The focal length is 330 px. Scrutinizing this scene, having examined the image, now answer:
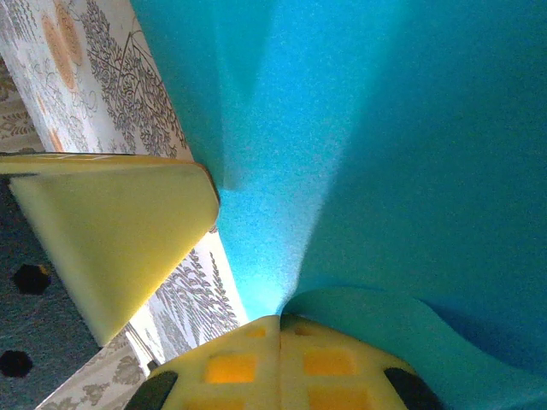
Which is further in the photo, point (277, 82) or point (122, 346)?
point (122, 346)

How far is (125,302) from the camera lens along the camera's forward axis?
2.62 inches

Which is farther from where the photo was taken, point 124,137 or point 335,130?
point 124,137

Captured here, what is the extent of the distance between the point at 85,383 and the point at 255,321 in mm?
701

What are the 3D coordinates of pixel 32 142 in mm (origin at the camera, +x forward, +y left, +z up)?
(518, 383, 98)

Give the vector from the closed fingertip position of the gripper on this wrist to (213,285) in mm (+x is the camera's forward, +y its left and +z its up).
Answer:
(42, 27, 3)

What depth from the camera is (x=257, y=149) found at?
75 millimetres

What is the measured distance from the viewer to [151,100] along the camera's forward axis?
11.1 centimetres

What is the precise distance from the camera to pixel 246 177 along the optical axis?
0.08 metres

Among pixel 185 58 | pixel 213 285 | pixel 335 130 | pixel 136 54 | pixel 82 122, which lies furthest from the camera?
pixel 82 122

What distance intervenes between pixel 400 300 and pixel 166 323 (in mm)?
236

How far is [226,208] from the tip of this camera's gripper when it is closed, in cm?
3.8

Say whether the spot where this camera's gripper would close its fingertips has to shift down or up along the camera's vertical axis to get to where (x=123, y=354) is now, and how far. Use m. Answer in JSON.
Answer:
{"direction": "down", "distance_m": 0.257}

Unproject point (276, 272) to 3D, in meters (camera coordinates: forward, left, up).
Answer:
(0.090, 0.000, -0.018)

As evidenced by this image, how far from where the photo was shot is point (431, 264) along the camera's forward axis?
0.172 feet

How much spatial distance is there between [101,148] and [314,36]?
181 mm

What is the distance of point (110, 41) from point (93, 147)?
0.365 ft

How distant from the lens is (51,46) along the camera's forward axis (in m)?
0.19

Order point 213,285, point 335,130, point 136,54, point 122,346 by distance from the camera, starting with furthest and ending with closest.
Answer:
point 122,346, point 213,285, point 136,54, point 335,130

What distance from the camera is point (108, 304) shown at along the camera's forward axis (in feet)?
0.21

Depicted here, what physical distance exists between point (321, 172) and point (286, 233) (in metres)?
0.02

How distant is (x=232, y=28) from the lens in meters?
0.07

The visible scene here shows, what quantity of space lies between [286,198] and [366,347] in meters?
0.04

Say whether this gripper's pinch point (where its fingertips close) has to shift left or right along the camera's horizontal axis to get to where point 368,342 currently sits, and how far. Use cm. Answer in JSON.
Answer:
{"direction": "right", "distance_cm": 1.9}

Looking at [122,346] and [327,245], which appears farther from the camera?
[122,346]

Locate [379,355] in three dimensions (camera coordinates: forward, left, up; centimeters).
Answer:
(6.7, -2.1, -3.1)

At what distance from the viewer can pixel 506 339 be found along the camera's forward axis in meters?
0.05
